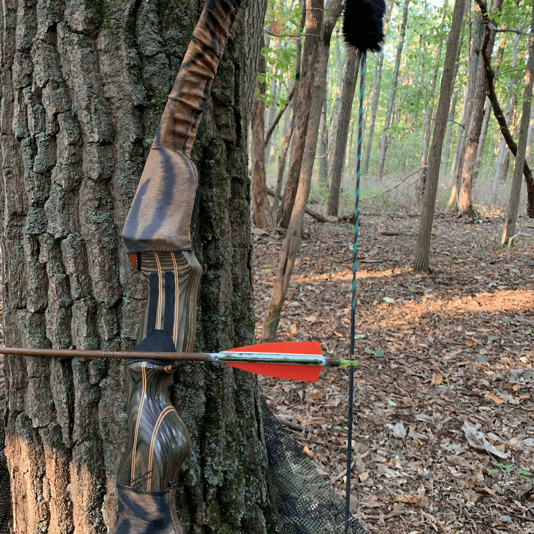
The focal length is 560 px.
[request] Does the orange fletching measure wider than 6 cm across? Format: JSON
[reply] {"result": false}
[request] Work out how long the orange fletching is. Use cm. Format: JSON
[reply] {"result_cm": 11.6}
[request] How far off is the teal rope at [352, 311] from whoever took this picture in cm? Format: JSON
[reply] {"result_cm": 75.2}
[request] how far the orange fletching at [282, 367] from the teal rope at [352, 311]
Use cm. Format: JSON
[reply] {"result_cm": 13.2}
